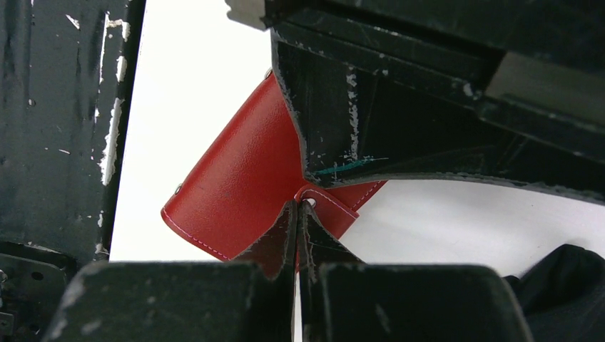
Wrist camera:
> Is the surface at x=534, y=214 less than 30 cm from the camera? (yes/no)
yes
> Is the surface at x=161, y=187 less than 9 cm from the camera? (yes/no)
no
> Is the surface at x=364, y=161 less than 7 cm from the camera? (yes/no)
no
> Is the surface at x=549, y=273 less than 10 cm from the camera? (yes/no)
no
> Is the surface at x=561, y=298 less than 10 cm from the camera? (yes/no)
no
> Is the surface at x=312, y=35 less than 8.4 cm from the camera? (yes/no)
yes
